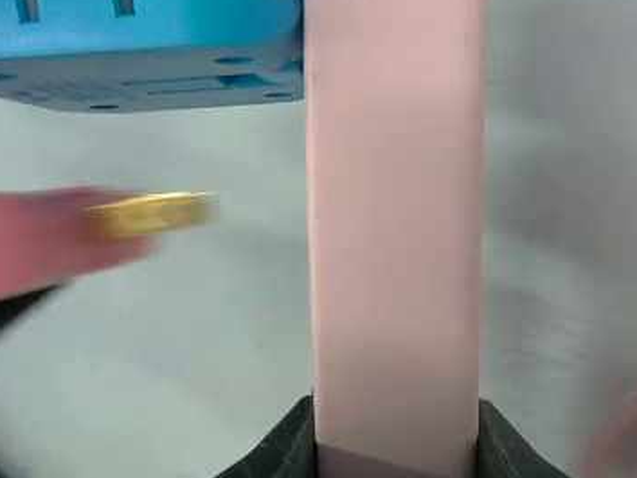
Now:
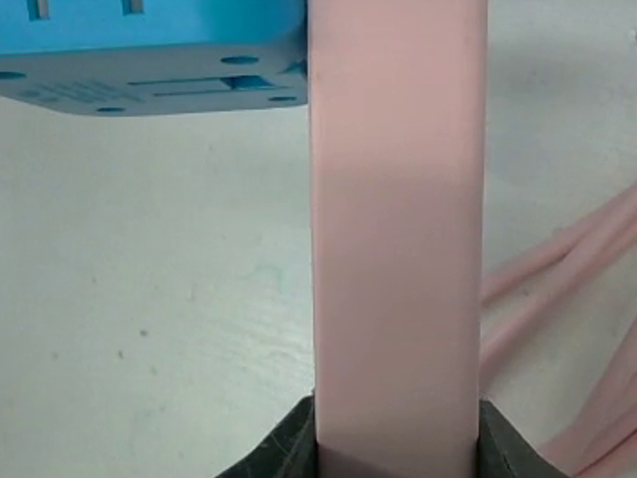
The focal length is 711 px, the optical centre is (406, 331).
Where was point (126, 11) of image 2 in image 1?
moved
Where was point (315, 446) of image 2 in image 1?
on the gripper
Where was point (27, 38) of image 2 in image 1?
moved
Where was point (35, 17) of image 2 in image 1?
moved
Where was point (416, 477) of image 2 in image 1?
moved
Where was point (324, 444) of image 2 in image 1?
on the gripper
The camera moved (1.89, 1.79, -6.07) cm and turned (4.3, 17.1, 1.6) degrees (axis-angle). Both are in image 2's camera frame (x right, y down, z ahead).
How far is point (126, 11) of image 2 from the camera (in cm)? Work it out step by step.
Match in image 1: it moved, so can't triangulate
Estimated depth ≈ 9.2 cm
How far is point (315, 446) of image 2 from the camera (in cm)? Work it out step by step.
Match in image 1: it moves with the camera, so can't triangulate
Estimated depth ≈ 11.8 cm
